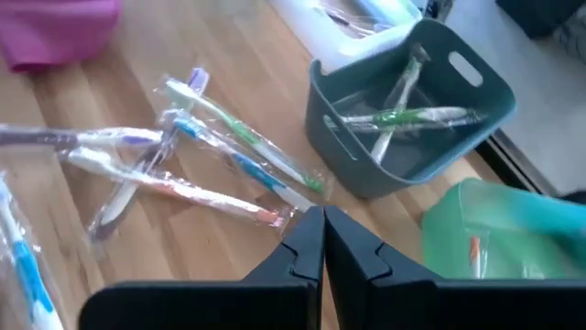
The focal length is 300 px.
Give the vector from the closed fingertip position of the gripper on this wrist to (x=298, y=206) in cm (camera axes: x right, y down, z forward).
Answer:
(-1.1, 2.1, 16.8)

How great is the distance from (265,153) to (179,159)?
79 mm

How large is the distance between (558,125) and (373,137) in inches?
86.08

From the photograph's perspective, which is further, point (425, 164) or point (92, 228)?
point (425, 164)

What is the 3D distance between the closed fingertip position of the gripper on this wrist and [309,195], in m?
0.178

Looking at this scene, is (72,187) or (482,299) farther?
(72,187)

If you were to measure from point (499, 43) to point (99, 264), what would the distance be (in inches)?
103.78

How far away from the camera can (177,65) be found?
324 mm

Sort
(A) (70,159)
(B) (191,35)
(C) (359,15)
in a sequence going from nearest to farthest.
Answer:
(A) (70,159) → (B) (191,35) → (C) (359,15)

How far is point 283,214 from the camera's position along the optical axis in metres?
0.274

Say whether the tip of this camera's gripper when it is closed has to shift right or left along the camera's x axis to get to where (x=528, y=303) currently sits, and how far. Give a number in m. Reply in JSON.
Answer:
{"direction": "right", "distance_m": 0.016}

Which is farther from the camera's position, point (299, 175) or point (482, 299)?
point (299, 175)

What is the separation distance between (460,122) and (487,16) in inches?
99.42

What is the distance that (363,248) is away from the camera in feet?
0.233

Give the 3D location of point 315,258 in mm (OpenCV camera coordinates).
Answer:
(4, 21, 66)

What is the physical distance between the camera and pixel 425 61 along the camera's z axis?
1.182 ft

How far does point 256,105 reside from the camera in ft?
1.064

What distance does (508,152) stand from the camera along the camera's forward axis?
0.355 m

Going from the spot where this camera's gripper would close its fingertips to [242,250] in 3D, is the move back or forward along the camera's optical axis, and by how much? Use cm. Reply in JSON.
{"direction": "forward", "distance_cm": 14.5}

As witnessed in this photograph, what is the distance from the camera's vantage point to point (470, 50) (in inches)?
12.92

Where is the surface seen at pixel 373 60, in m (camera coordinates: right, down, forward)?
(0.083, -0.117, 0.334)

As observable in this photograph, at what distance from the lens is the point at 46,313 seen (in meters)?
0.200

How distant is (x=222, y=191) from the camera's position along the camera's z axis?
0.894 ft

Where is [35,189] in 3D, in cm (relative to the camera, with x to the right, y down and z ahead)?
(-21.3, 2.0, 23.7)

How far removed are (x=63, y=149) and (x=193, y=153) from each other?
107mm

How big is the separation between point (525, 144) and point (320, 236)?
6.827 feet

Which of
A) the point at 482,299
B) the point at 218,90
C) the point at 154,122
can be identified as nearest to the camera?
the point at 482,299
